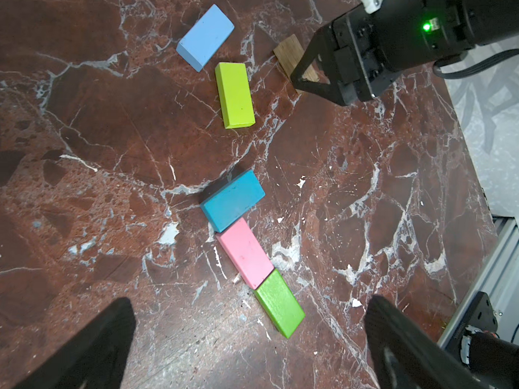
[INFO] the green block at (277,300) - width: 3.1 centimeters
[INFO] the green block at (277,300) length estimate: 5.9 centimeters
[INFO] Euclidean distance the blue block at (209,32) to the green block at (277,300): 25.8 centimeters
